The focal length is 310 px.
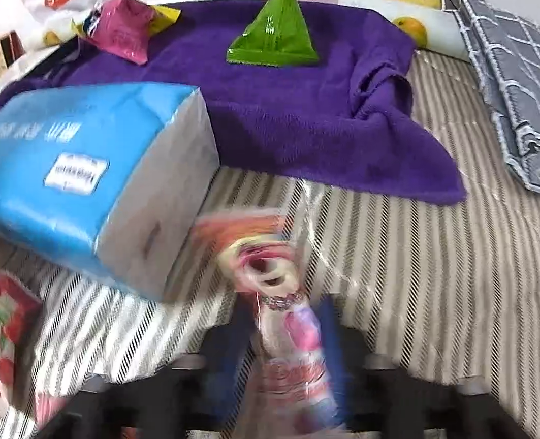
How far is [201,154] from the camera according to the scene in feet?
0.475

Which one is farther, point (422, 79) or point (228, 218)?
point (422, 79)

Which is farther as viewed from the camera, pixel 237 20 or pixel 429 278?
pixel 237 20

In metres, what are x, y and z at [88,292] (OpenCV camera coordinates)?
(-0.088, 0.035, 0.131)

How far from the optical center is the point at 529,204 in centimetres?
15.2

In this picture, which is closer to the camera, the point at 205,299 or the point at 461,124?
the point at 205,299

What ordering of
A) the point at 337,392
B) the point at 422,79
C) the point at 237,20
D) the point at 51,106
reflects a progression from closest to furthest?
the point at 337,392
the point at 51,106
the point at 422,79
the point at 237,20

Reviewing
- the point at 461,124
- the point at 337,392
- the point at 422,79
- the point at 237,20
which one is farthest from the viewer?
the point at 237,20

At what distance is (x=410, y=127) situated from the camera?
0.140 m

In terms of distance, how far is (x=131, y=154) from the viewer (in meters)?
0.100

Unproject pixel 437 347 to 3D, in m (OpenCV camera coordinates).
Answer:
(0.071, 0.054, 0.111)

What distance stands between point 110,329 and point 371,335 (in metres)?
0.112

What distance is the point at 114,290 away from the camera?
0.430ft

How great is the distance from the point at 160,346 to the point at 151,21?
303 millimetres

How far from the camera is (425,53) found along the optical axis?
10.52 inches

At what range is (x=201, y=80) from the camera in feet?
0.737

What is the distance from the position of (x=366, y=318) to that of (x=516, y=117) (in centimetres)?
17.2

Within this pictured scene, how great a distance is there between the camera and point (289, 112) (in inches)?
5.52

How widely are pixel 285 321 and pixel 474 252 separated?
105mm

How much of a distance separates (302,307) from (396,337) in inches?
1.71

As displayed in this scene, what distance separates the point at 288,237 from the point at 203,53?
205 millimetres

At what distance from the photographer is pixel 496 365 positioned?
0.102m

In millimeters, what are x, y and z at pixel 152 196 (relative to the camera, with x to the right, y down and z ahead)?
(-44, -9, 110)
